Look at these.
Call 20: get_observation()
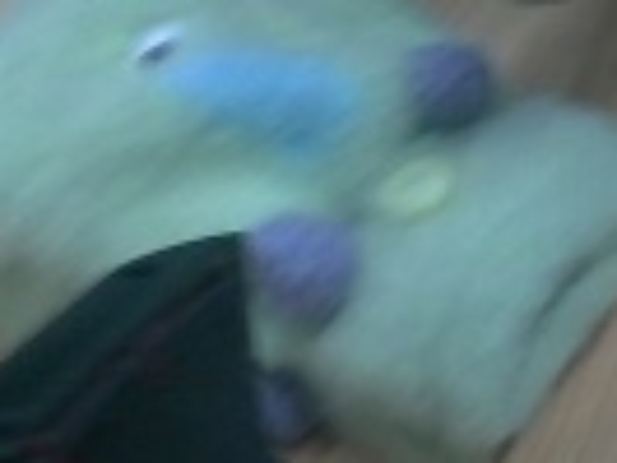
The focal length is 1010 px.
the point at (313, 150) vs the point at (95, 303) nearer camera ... the point at (95, 303)
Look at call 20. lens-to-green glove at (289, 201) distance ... 15 cm
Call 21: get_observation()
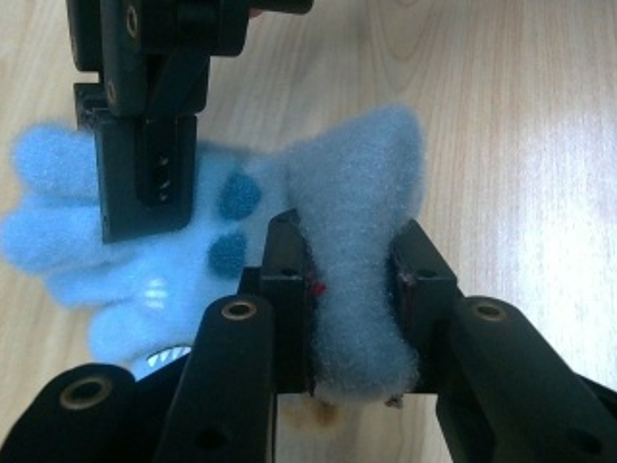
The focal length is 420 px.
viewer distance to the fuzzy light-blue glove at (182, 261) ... 11 cm
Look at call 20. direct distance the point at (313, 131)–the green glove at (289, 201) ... 1 cm
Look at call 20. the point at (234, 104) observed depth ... 15 cm
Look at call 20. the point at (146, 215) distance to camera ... 15 cm
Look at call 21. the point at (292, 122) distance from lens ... 18 cm
